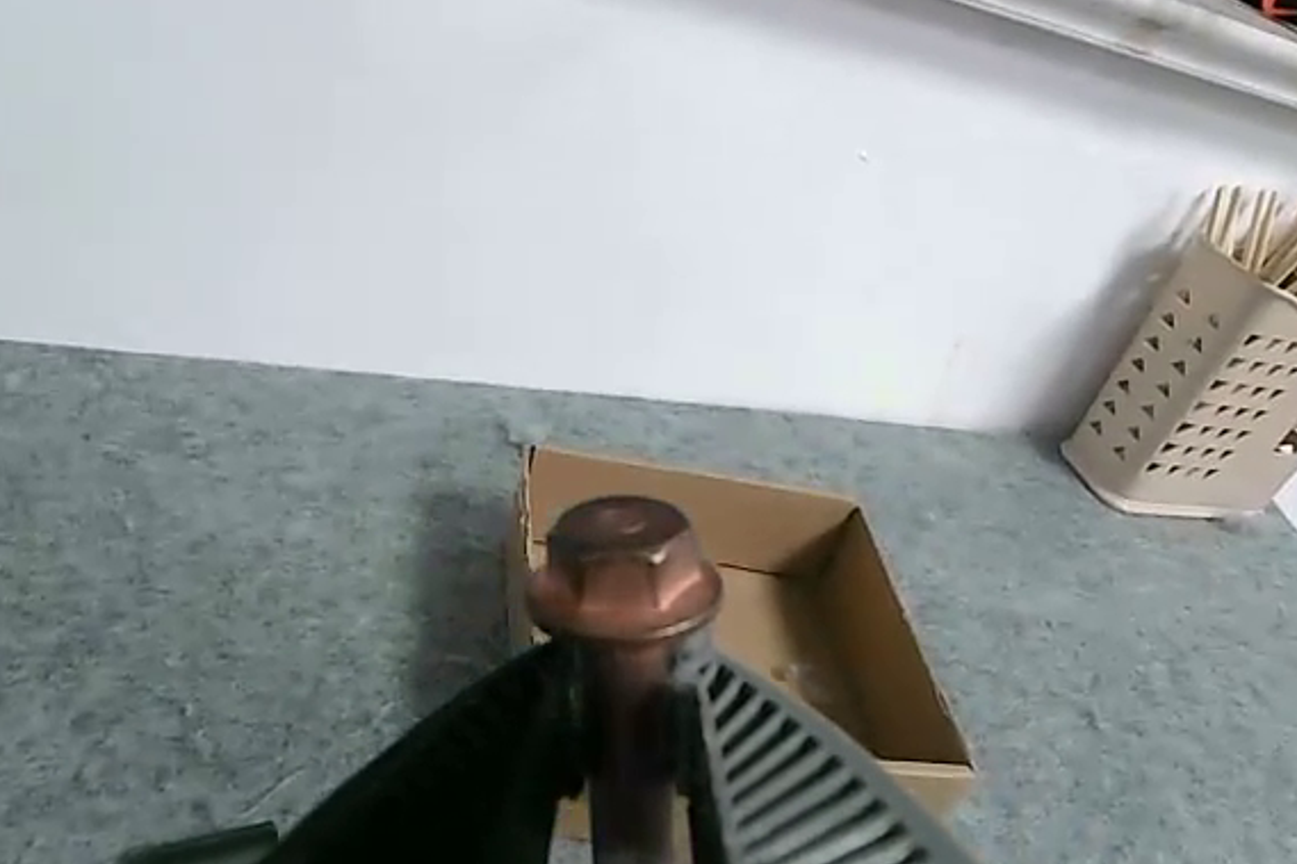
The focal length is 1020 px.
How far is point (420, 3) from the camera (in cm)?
41.0
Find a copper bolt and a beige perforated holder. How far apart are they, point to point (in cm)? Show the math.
Copper bolt: pixel (621, 580), depth ≈ 10.0 cm
Beige perforated holder: pixel (1211, 384), depth ≈ 57.8 cm
Gap in the image plane ≈ 32.1 cm
Depth gap = 57.8 − 10.0 = 47.8 cm
Total distance = √(gap in the image plane² + depth gap²) = √(32.1² + 47.8²) = 57.6 cm
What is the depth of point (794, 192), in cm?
51.5
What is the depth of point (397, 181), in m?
0.46
